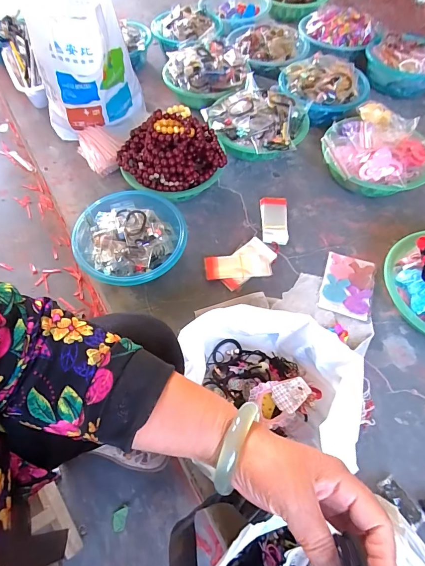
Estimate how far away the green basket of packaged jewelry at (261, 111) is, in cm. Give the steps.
Edge pixels: (226, 150), (294, 97)
Real span: about 21.3 cm
Span in pixels = sqrt((294 - 226)^2 + (150 - 97)^2) = 86 px
Focal length: about 350 px
Distance = focal length * real span / span in pixels = 350 * 21.3 / 86 = 86.7 cm
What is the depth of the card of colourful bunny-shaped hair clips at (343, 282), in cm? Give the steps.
Edge pixels: (356, 257), (341, 314)
Real span: about 11.7 cm
Span in pixels = sqrt((356 - 341)^2 + (314 - 257)^2) = 59 px
Distance = focal length * real span / span in pixels = 350 * 11.7 / 59 = 69.4 cm
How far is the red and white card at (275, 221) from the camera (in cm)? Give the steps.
Edge pixels: (274, 197), (277, 245)
Real span: about 10.5 cm
Span in pixels = sqrt((277 - 274)^2 + (245 - 197)^2) = 48 px
Distance = focal length * real span / span in pixels = 350 * 10.5 / 48 = 76.6 cm
